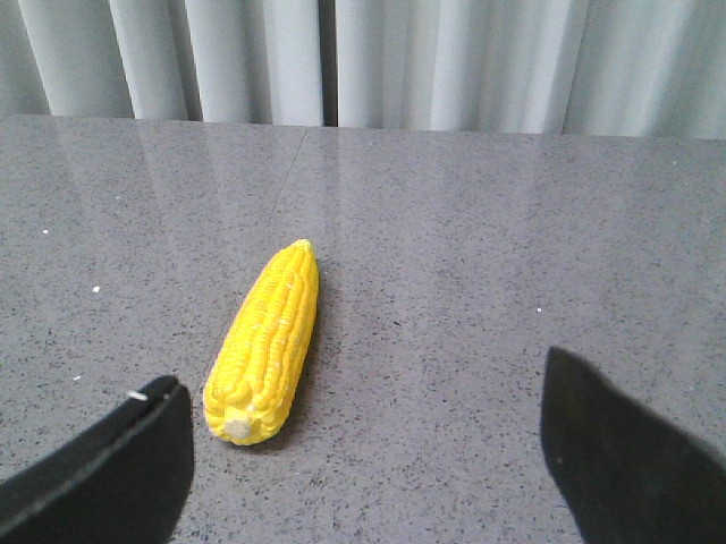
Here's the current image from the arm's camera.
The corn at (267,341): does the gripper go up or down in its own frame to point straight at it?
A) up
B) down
B
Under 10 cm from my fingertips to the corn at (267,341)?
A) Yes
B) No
B
